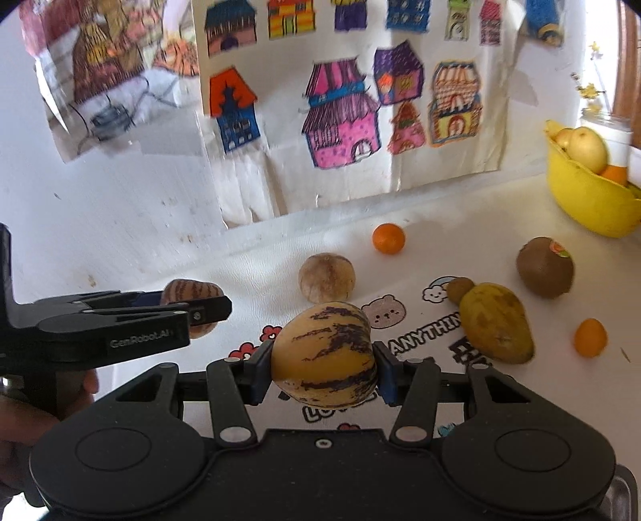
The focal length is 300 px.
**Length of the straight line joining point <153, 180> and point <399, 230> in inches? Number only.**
10

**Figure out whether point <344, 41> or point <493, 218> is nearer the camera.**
point <344, 41>

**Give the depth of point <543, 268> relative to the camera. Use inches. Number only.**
9

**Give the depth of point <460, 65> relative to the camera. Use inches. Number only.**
10

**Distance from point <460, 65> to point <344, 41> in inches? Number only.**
5

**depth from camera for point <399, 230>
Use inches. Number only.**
12

